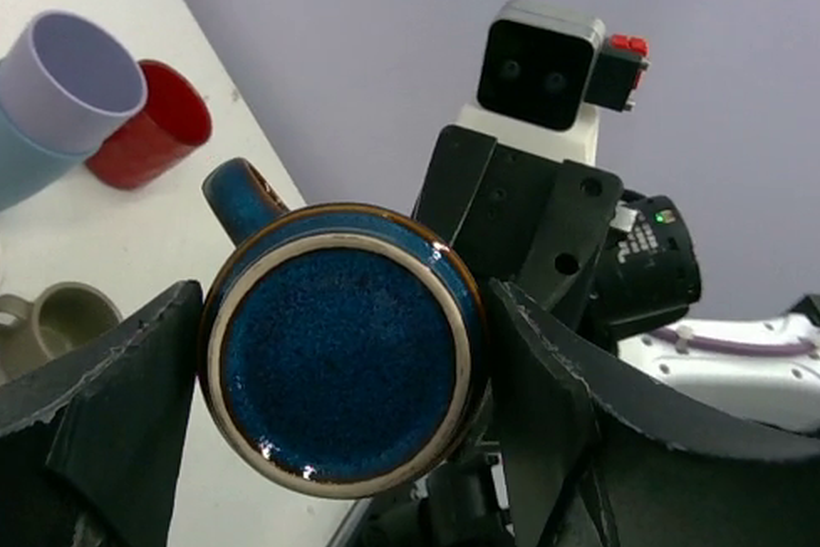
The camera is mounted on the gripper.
[request] Is the small olive-brown mug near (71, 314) found to the left or right of the blue cup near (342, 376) in this wrist-cam image?
[reply] Left
[request] Looking at this image, is the blue cup narrow enough for a gripper whose fingers open to 13cm? Yes or no?
[reply] Yes
[request] Does sliding the blue cup across to the small olive-brown mug bring it closer to the camera or take it farther from the camera?
[reply] Farther
